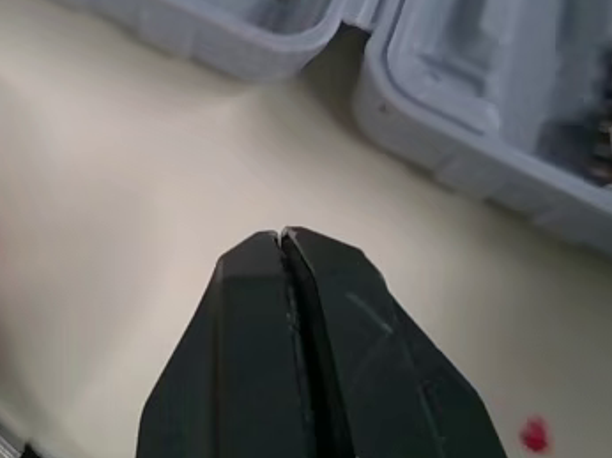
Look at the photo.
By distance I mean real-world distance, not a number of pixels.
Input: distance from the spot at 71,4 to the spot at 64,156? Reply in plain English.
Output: The segment joining the spot at 71,4 and the spot at 64,156 has a length of 4.1 centimeters.
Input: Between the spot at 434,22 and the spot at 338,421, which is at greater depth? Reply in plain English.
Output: Seen from the camera, of the spot at 434,22 and the spot at 338,421 the further one is the spot at 434,22.
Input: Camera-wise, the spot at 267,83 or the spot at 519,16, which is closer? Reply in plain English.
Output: Out of the spot at 267,83 and the spot at 519,16, closest to the camera is the spot at 267,83.
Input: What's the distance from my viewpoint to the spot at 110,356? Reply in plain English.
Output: Measured from the camera, the spot at 110,356 is 13.4 centimeters away.
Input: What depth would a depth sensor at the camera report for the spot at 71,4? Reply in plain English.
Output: Relative to the camera, the spot at 71,4 sits at a depth of 16.1 centimeters.
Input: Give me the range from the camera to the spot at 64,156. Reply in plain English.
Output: Measured from the camera, the spot at 64,156 is 14.9 centimeters away.
